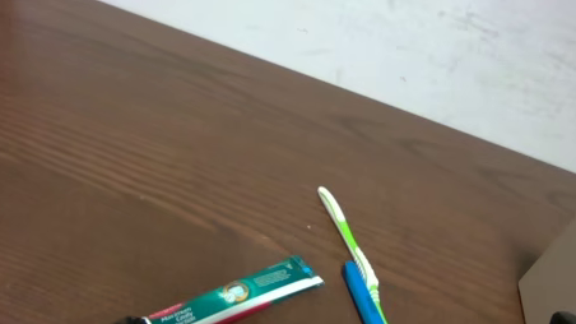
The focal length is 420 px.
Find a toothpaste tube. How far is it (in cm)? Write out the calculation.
Position in the image: (191, 318)
Edges: (225, 285), (239, 318)
Size in the image = sqrt((239 - 225)^2 + (318 - 285)^2) = 36 px
Actual size ≈ 2.2 cm
Distance = focal length * actual size / size in the image = 420 * 2.2 / 36 = 25.7 cm
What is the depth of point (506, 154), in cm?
59.6
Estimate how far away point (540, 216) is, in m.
0.492
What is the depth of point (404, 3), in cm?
52.8
